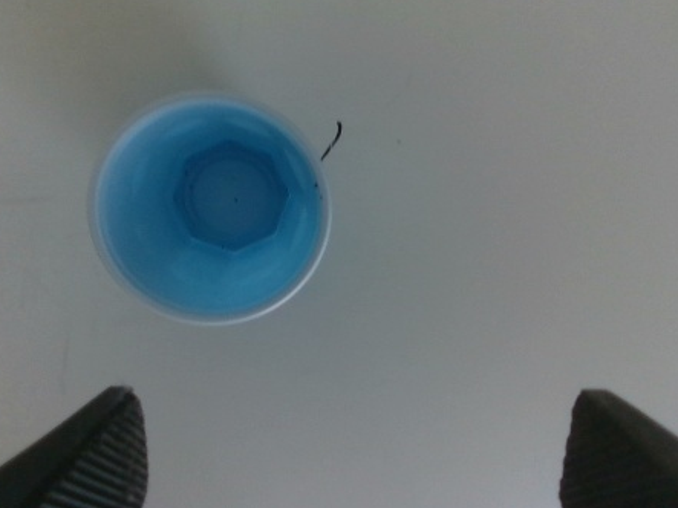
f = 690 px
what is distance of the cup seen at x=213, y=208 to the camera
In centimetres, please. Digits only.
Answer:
29
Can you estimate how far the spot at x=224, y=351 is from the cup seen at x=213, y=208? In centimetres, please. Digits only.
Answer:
6
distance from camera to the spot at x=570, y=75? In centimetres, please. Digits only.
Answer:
30
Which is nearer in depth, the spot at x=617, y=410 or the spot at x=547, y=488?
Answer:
spot at x=617, y=410
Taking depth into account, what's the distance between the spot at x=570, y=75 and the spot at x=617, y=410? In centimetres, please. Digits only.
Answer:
22
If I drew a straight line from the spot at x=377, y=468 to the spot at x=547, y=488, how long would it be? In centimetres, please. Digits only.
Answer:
8
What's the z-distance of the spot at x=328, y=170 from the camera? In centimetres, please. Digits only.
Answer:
29
